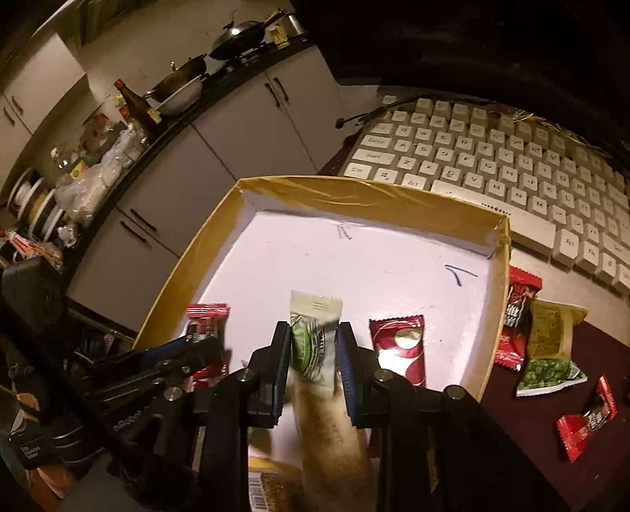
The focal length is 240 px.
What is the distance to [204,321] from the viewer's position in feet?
0.606

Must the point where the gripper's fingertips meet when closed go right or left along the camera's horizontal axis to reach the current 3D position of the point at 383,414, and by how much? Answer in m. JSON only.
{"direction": "right", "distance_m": 0.020}

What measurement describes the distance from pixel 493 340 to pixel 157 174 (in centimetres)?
90.4

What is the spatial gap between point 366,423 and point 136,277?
3.137 feet

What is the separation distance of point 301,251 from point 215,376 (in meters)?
0.122

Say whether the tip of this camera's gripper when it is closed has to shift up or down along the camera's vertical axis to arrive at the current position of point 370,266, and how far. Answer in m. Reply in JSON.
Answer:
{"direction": "up", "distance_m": 0.037}

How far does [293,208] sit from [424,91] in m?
0.193

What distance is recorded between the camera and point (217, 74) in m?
0.807

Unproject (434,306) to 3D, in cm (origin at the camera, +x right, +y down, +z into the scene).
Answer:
(7.7, 2.5, 13.8)

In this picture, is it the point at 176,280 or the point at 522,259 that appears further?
the point at 176,280

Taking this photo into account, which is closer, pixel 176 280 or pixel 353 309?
pixel 353 309

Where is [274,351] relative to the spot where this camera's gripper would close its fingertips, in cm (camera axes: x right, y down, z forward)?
(-1.6, -0.3, -3.8)

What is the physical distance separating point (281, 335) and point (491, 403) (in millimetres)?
132

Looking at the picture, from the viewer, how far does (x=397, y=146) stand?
0.182m

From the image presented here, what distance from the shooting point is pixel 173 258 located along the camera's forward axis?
0.832 m

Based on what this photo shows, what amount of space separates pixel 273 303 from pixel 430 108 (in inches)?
9.06

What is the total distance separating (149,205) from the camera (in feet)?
2.234

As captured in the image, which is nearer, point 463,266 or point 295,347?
point 295,347

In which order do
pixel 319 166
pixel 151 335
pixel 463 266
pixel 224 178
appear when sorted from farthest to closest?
1. pixel 319 166
2. pixel 224 178
3. pixel 151 335
4. pixel 463 266

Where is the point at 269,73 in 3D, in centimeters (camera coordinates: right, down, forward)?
(-17.9, -79.8, 75.6)

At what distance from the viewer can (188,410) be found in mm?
60

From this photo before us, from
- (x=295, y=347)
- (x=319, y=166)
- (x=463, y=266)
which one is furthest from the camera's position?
(x=319, y=166)

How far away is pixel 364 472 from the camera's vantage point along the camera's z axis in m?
0.097

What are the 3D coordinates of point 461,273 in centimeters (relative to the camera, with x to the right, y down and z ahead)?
(9.8, 0.4, 14.0)

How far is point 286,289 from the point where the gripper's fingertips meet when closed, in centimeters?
6.4

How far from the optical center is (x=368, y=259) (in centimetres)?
17.2

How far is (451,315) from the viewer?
13.1cm
